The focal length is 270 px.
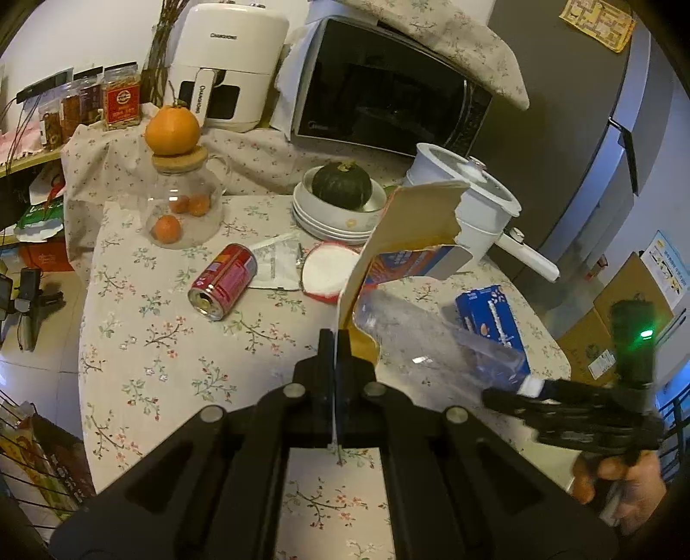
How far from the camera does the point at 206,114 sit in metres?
0.384

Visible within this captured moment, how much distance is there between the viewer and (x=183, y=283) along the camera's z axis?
300 mm

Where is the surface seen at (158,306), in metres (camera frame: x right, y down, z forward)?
(-0.210, 0.043, 0.265)

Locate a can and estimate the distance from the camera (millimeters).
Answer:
(222, 281), 268 millimeters

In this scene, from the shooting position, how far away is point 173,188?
297 millimetres

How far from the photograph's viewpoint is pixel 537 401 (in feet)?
0.432

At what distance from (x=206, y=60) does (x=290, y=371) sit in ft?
1.777

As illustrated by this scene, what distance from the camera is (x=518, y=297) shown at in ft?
1.639

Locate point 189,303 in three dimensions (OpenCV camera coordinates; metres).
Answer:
(-0.174, 0.039, 0.284)

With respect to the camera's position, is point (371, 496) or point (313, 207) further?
point (313, 207)

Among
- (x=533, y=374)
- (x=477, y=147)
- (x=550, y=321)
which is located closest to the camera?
(x=533, y=374)

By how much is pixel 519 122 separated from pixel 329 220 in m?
0.678

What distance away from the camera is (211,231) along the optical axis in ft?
1.233

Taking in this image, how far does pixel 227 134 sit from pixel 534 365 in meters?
0.732

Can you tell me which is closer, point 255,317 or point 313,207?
point 255,317

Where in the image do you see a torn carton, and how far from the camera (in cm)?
(401, 241), 16.1 cm

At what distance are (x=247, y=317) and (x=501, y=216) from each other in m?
0.417

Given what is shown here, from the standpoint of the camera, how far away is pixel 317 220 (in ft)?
1.336

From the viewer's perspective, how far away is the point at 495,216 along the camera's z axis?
37.5cm

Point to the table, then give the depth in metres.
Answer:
(147, 345), 0.228 metres
